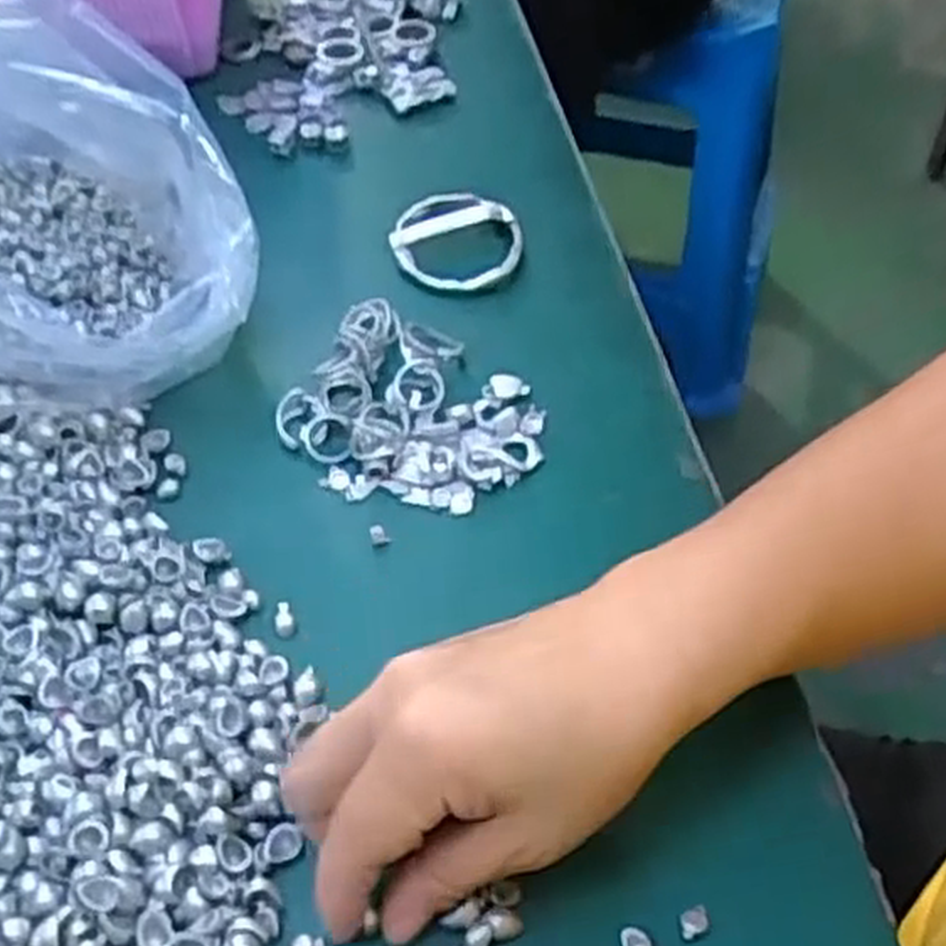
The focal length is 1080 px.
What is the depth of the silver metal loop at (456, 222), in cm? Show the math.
Edges: (387, 244), (523, 244)
Real span: about 6.3 cm
Span in pixels = 523 - 387 = 136 px
Distance = focal length * real span / span in pixels = 1080 * 6.3 / 136 = 50.0 cm
